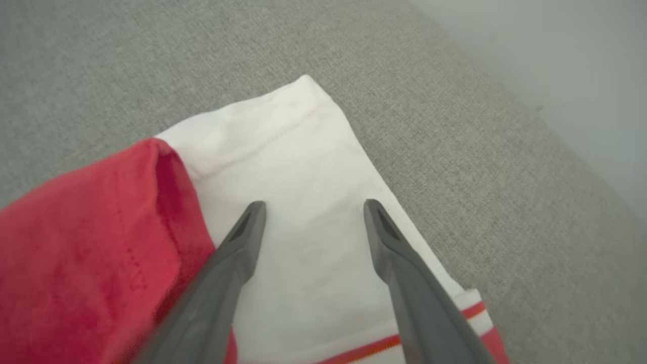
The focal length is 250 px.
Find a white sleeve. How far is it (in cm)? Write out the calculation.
Pixel: (304, 167)
Edges: (274, 90), (365, 346)
Apparent span = sqrt((365 - 274)^2 + (346 - 90)^2) = 272 px
Real span ≈ 12.0 cm
Depth = focal length * real span / apparent span = 250 * 12.0 / 272 = 11.0 cm
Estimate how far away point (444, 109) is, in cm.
13.2
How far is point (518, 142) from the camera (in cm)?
13.2
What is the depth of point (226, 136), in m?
0.112
